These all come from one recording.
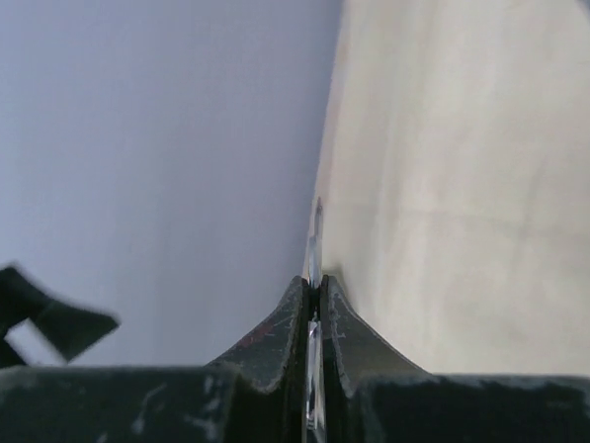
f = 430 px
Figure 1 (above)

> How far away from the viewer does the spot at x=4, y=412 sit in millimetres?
Looking through the camera, the spot at x=4, y=412 is about 33 mm away.
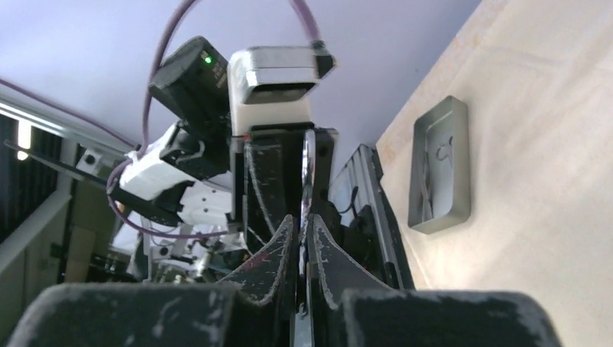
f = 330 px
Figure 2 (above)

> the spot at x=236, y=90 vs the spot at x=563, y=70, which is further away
Of the spot at x=236, y=90 and the spot at x=563, y=70, the one farther from the camera is the spot at x=563, y=70.
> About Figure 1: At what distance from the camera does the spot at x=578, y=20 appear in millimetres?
The distance between the camera and the spot at x=578, y=20 comes out to 221 mm.
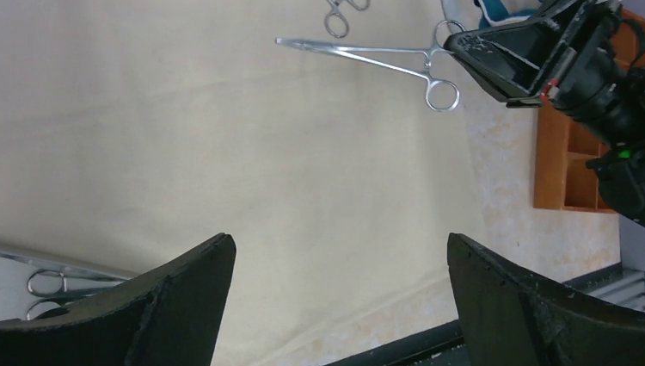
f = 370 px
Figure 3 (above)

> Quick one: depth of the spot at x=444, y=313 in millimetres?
The depth at the spot at x=444, y=313 is 513 mm.
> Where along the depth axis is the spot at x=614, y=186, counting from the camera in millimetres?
The spot at x=614, y=186 is at a depth of 337 mm.
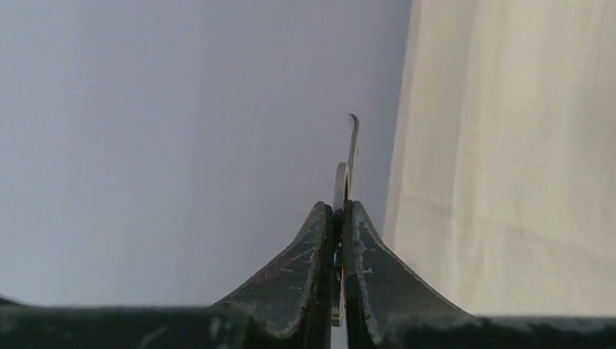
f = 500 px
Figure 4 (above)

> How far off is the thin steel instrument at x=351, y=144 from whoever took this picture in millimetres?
The depth at the thin steel instrument at x=351, y=144 is 734 mm.
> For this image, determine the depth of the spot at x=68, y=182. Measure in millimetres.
The photo places the spot at x=68, y=182 at a depth of 737 mm.
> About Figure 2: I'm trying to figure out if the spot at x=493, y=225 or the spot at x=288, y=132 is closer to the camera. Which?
In the depth comparison of the spot at x=493, y=225 and the spot at x=288, y=132, the closer one is the spot at x=288, y=132.
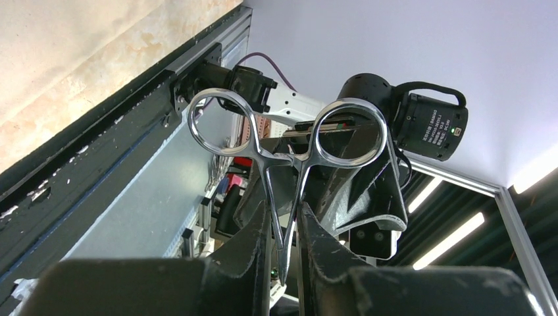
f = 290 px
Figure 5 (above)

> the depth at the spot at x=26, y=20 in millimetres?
Measured from the camera, the spot at x=26, y=20 is 222 mm away.
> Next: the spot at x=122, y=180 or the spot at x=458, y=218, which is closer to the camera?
Between the spot at x=458, y=218 and the spot at x=122, y=180, the nearer to the camera turns out to be the spot at x=122, y=180.
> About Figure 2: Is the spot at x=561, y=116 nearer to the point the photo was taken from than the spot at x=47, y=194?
Yes
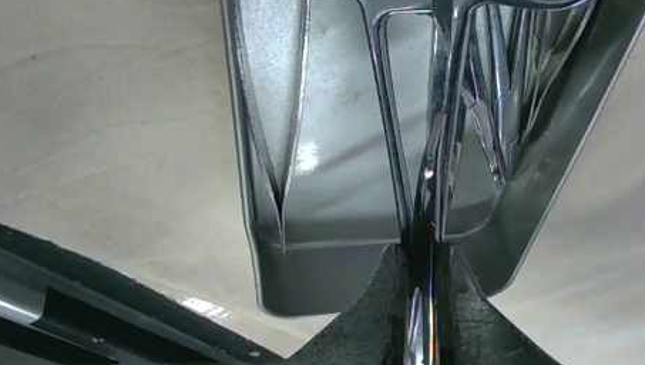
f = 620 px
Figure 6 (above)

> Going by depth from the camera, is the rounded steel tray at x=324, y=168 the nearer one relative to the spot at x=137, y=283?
Yes
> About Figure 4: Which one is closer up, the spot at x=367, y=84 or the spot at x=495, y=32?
The nearer to the camera, of the spot at x=367, y=84 and the spot at x=495, y=32, is the spot at x=495, y=32.
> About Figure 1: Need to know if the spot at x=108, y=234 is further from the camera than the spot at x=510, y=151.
Yes
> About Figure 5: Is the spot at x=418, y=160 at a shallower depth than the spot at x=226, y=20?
No
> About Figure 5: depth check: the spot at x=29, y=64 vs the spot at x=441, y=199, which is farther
Given the spot at x=29, y=64 and the spot at x=441, y=199, the farther one from the lens is the spot at x=441, y=199.
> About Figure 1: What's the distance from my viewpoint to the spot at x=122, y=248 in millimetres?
Measured from the camera, the spot at x=122, y=248 is 730 mm away.
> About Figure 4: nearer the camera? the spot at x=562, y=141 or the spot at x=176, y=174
Of the spot at x=562, y=141 and the spot at x=176, y=174, the one in front from the camera's view is the spot at x=562, y=141.
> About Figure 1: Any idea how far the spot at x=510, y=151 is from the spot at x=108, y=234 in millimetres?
Taking depth into account, the spot at x=510, y=151 and the spot at x=108, y=234 are 637 mm apart.
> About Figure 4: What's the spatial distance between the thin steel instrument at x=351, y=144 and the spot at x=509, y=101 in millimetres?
Straight-line distance, the thin steel instrument at x=351, y=144 to the spot at x=509, y=101: 402 mm.
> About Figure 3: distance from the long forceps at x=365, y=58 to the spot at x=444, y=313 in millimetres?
Taking depth into account, the long forceps at x=365, y=58 and the spot at x=444, y=313 are 363 mm apart.
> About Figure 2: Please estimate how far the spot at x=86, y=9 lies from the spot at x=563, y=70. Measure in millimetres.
The actual distance between the spot at x=86, y=9 and the spot at x=563, y=70 is close to 767 mm.
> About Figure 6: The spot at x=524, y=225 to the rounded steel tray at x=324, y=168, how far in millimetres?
The distance of the spot at x=524, y=225 from the rounded steel tray at x=324, y=168 is about 70 mm.
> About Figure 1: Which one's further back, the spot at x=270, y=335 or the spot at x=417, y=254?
Seen from the camera, of the spot at x=270, y=335 and the spot at x=417, y=254 the further one is the spot at x=417, y=254.
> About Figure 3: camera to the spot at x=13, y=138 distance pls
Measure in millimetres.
Measured from the camera, the spot at x=13, y=138 is 322 mm away.
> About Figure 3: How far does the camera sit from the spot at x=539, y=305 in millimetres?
The distance from the camera to the spot at x=539, y=305 is 77 mm.
